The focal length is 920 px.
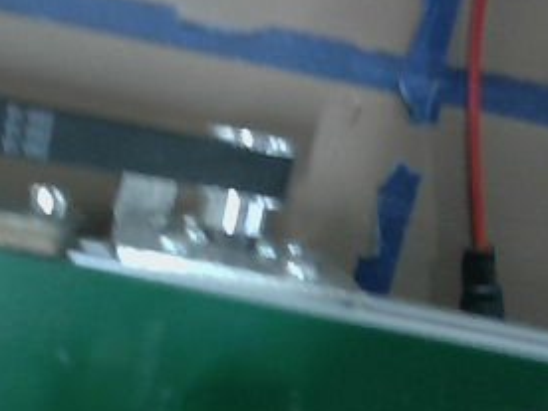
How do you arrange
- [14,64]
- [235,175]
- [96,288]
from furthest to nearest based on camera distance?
[14,64] > [235,175] > [96,288]

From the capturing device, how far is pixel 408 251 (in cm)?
24.3

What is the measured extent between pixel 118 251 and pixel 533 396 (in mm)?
81

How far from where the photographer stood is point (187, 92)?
0.763 feet

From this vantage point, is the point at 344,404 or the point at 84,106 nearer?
the point at 344,404

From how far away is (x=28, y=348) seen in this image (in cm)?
16.3

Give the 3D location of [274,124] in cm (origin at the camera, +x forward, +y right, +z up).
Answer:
(23.6, 0.0, 2.0)

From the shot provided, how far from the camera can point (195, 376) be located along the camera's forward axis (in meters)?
0.167

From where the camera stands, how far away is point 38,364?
0.536ft

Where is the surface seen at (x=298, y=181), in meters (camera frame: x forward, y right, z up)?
(0.238, 0.006, 0.006)

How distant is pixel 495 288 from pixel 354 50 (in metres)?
0.070

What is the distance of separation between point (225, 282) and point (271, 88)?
8.1 cm

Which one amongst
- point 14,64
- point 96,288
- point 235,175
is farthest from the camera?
point 14,64

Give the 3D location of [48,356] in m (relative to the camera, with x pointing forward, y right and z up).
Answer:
(0.164, -0.041, -0.027)

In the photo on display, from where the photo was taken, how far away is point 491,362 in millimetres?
173

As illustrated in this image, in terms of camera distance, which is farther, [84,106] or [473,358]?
[84,106]

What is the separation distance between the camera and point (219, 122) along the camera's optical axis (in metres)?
0.234

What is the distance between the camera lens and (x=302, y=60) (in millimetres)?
235

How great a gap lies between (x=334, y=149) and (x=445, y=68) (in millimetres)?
33

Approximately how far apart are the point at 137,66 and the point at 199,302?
0.281 ft

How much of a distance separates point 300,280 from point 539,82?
4.00 inches

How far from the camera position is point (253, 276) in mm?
171
